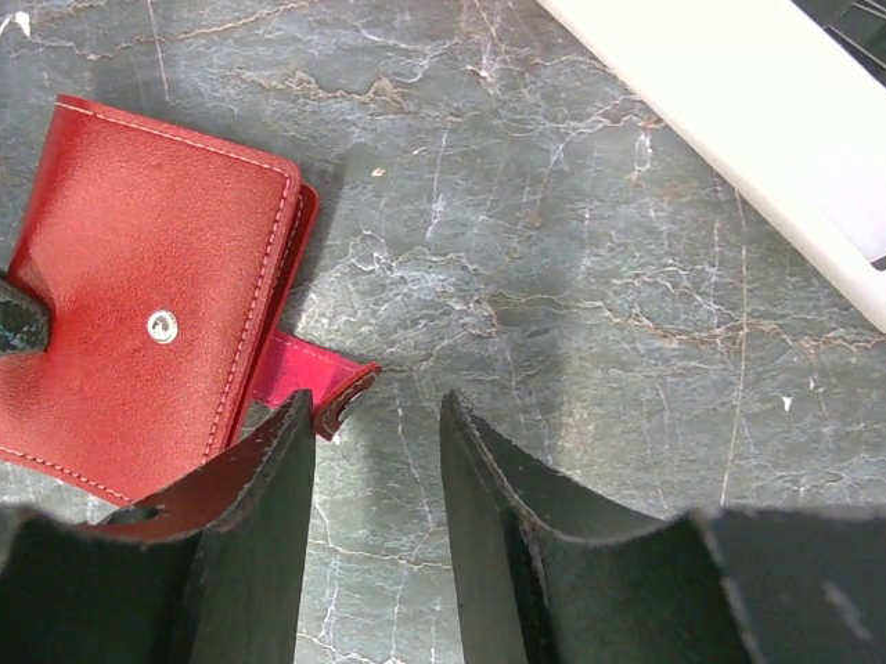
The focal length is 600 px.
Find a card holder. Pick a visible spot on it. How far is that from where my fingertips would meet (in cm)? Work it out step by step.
Where the fingertips would meet: pixel (376, 401), depth ≈ 15.0 cm
Card holder: pixel (172, 213), depth ≈ 15.6 cm
Forward = object depth - fingertip depth = 15.6 - 15.0 = 0.6 cm
Right of the fingertips ≈ -5.3 cm
Down from the fingertips ≈ -4.8 cm
Distance = √(forward² + right² + down²) = √(0.6² + (-5.3)² + (-4.8)²) = 7.2 cm
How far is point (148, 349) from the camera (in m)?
0.160
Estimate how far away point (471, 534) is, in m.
0.093
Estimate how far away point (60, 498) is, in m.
0.188
